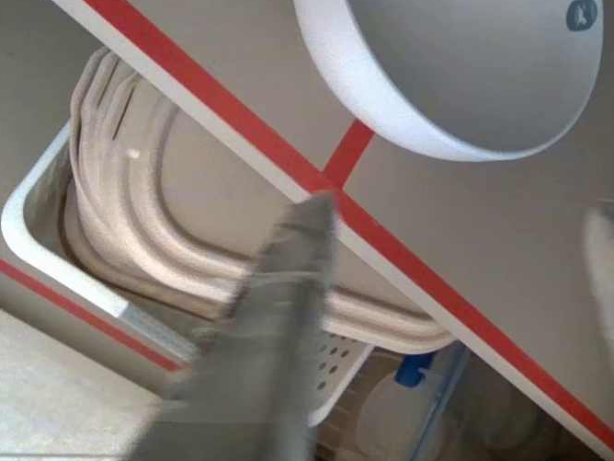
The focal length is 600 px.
Say how far pixel <353, 181> is from the glossy red strip at pixel <229, 109>. Use centimetres.
=> 5.1 centimetres
Say the depth of pixel <104, 372>. Use centimetres.
=> 56.2 centimetres
Can you tell how much farther the camera is from the shelf at pixel <522, 261> than from the dish at pixel <459, 31>, in centimetres?
=> 4.7 centimetres
Depth of the basket at pixel <40, 216> from the viewer, in centimetres?
=> 38.6 centimetres
Depth reading at the glossy red strip at pixel <229, 109>, in centimetres?
=> 20.5 centimetres
Please report how much more distance separates the camera from pixel <510, 167> than from pixel <563, 44>. Use centimetres.
=> 5.3 centimetres
closer to camera: pixel <77, 70> or pixel <353, 181>?
=> pixel <353, 181>
Between pixel <23, 431> and pixel <416, 309>, what's closest to the camera?
=> pixel <416, 309>
